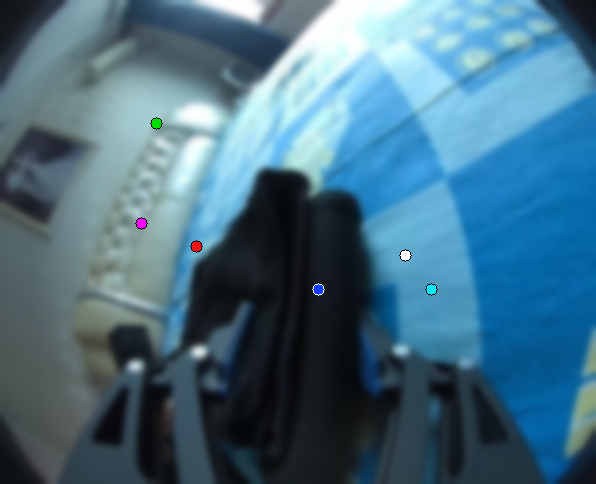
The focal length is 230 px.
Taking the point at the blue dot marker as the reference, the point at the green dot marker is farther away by 140 cm.
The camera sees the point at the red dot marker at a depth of 78 cm.
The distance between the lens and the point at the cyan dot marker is 9 cm.
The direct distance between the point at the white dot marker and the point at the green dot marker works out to 221 cm.
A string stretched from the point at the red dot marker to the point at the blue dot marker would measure 78 cm.
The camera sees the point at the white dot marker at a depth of 10 cm.
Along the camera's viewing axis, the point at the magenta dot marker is 104 cm out.
